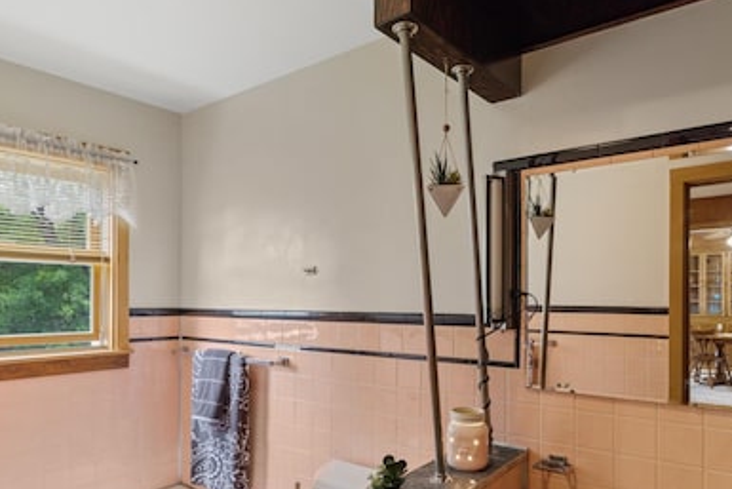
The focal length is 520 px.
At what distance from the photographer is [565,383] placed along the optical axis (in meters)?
1.56

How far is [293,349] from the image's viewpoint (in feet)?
7.66

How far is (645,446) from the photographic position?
1.41 metres

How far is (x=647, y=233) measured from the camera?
1488 millimetres

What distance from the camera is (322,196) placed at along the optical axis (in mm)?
2297

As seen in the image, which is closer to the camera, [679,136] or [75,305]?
[679,136]

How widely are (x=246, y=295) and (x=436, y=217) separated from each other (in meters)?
1.16

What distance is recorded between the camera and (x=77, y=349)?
2.61m

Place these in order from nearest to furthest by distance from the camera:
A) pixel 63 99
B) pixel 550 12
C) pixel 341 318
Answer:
pixel 550 12
pixel 341 318
pixel 63 99

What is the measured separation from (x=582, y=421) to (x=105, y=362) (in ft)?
7.47

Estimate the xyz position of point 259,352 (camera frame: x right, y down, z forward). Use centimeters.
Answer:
(-52, 54, 249)

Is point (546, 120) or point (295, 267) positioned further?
point (295, 267)

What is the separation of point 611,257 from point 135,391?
7.93 feet

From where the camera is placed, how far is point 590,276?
61.6 inches

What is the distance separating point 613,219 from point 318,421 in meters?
1.43

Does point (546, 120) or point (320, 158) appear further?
point (320, 158)

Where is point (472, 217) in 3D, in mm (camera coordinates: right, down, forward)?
(332, -74, 1610)

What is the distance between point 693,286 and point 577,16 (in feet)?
2.64

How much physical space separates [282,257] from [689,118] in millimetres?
1668

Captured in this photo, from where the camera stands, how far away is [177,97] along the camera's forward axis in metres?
2.85

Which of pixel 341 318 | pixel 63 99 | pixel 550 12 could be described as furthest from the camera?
pixel 63 99

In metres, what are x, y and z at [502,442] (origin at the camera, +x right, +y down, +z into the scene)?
(0.46, 0.67, 1.66)

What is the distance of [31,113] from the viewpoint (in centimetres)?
249
